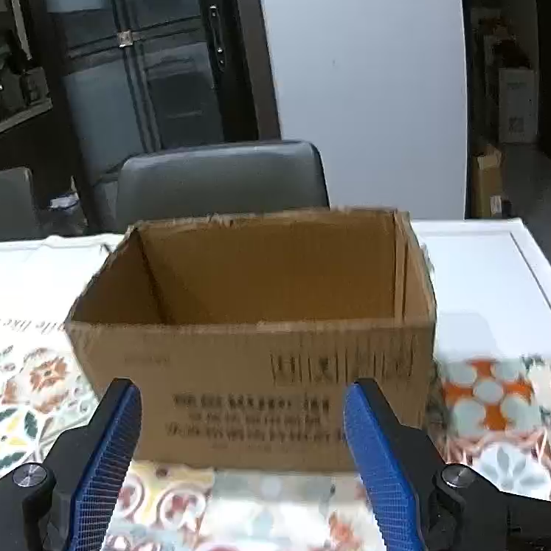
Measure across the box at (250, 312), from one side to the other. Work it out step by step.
Actual size ≈ 20.1 cm
Edges: (250, 216), (250, 467)
Size in the image = 467 − 216 = 251 px
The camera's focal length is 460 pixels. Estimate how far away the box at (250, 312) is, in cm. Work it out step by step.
Depth = focal length × actual size / size in the image = 460 × 20.1 / 251 = 36.8 cm
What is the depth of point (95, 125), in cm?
162.8
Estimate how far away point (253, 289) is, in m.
0.41
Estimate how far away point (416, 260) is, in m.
0.29
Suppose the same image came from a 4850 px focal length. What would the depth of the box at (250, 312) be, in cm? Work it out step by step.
Depth = focal length × actual size / size in the image = 4850 × 20.1 / 251 = 388.4 cm
